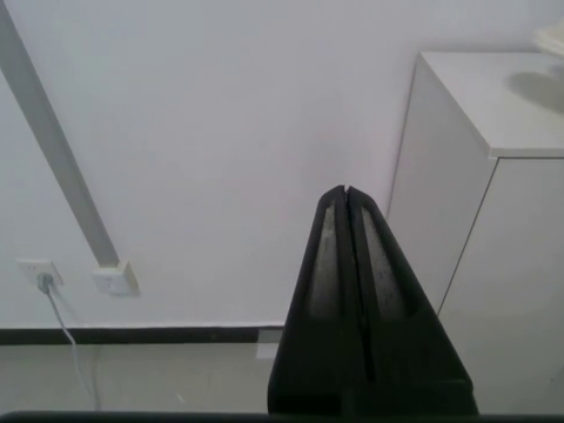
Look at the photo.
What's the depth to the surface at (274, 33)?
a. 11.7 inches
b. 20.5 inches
b
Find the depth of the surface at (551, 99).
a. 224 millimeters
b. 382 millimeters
b
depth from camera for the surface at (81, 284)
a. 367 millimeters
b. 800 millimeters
b
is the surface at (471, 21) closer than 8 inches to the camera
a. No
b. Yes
a
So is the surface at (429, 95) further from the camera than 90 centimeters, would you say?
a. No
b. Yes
a
